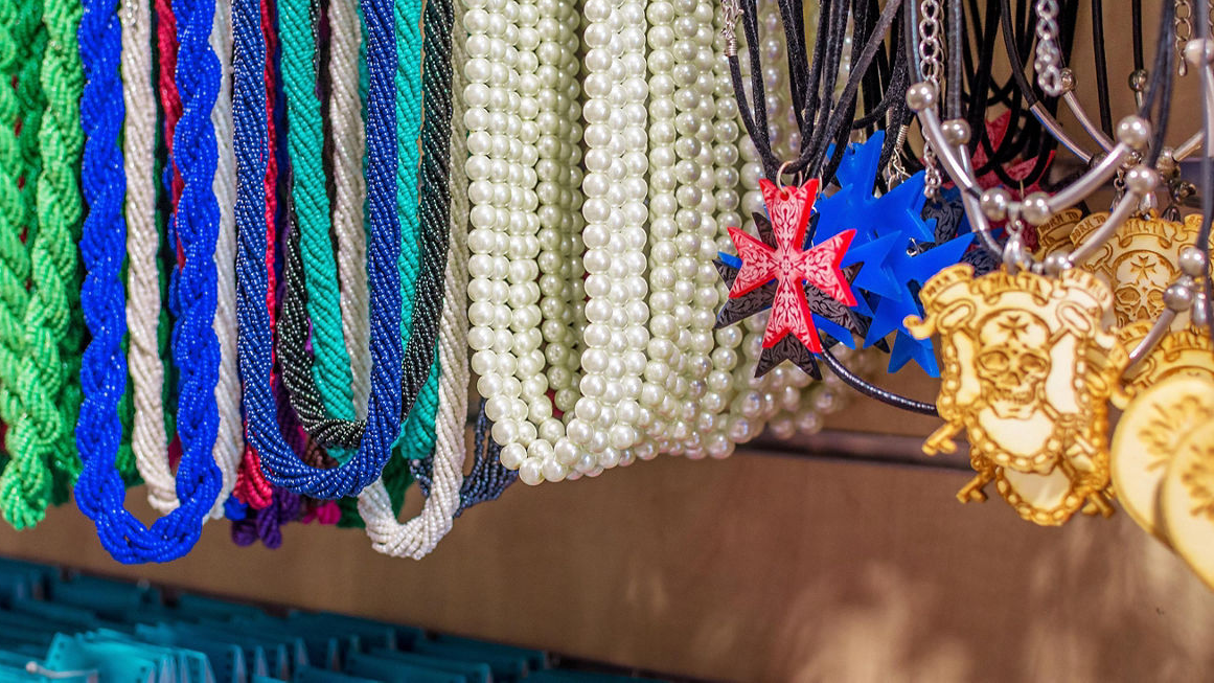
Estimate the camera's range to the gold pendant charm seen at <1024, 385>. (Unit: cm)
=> 45.8 centimetres.
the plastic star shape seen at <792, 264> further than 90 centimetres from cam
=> No.
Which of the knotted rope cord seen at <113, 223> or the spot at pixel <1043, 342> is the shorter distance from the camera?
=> The spot at pixel <1043, 342>.
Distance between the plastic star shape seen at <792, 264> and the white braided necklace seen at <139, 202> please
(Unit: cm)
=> 23.3 centimetres.
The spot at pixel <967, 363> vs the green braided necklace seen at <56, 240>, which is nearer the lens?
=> The spot at pixel <967, 363>.
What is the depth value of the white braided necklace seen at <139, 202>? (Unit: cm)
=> 62.8 centimetres.
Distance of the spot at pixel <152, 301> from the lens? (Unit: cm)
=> 62.8 centimetres.
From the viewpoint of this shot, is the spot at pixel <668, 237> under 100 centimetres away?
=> Yes.
